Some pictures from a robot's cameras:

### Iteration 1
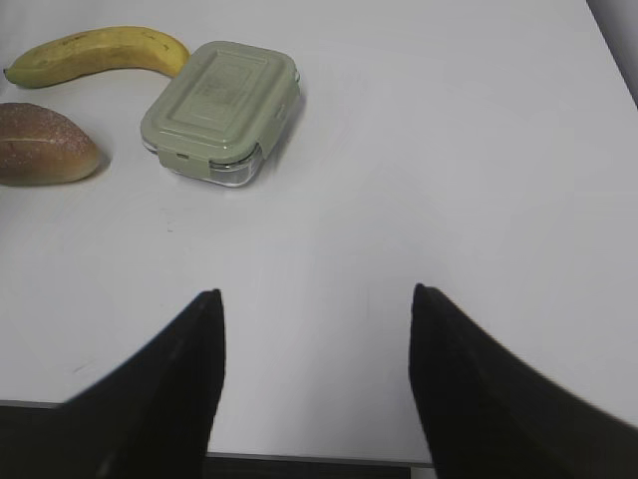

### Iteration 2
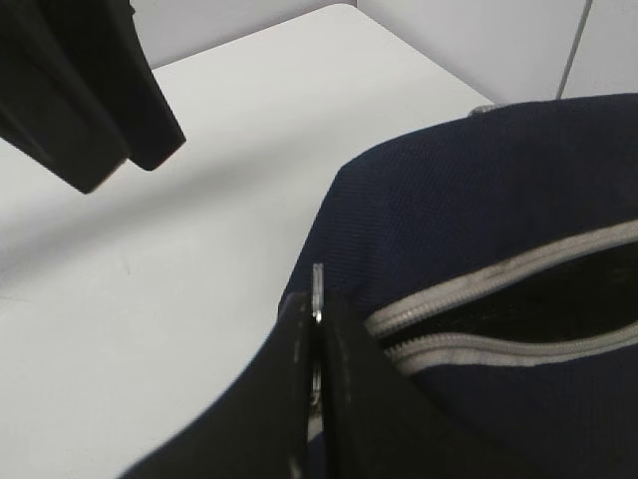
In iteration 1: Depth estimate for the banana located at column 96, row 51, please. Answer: Looks like 50.1 centimetres.
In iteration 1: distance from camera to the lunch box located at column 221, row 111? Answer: Roughly 40.4 centimetres.
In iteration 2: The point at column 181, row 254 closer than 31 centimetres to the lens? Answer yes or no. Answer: No.
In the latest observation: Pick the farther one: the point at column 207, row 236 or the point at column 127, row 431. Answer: The point at column 207, row 236 is the more distant one.
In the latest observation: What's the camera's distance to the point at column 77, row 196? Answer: Looks like 51.8 centimetres.
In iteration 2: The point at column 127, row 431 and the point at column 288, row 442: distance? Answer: Roughly 33.9 centimetres.
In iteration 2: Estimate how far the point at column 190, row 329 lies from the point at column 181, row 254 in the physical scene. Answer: roughly 8.1 centimetres
